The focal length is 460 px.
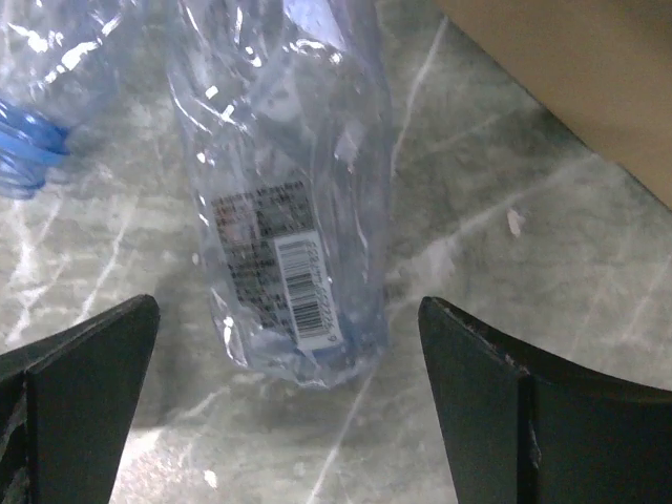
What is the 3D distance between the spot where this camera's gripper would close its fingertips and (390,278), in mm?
38

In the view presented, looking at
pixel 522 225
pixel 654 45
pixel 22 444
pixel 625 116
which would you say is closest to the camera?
pixel 22 444

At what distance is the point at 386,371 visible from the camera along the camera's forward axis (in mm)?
162

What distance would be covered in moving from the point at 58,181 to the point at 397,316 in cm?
12.5

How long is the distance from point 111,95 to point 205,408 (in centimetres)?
10.8

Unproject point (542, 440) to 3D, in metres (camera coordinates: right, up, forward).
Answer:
(0.033, -0.031, 0.076)

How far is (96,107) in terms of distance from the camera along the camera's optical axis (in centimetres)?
13.7

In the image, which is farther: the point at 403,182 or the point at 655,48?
the point at 403,182

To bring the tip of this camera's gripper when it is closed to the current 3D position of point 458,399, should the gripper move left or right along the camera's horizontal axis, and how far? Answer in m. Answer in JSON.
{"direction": "right", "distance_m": 0.046}

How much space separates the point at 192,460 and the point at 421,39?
168 millimetres

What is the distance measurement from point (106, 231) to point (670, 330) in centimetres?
20.8

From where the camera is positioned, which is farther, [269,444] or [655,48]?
[269,444]

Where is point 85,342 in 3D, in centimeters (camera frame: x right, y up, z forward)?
(-5.7, -2.1, 9.9)

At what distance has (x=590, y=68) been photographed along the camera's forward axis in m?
0.13

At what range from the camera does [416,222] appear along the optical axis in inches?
6.47

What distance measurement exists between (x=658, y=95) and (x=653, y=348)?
0.325ft

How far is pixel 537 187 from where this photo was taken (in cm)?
17.1

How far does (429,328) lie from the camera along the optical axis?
14.0 centimetres

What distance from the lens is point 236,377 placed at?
15.4 centimetres

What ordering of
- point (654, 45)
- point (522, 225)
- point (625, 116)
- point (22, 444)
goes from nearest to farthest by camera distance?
point (22, 444)
point (654, 45)
point (625, 116)
point (522, 225)

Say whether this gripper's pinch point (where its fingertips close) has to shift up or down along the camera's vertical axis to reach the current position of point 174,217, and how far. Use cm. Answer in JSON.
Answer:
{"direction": "up", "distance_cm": 3.0}

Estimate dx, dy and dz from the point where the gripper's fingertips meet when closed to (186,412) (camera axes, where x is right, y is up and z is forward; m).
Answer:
(-0.035, -0.036, 0.003)

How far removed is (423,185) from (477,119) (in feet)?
0.10

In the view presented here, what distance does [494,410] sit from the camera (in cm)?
9.4

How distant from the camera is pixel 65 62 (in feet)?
0.41

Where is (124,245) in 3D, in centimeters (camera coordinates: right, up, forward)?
(-7.2, 0.2, 15.0)
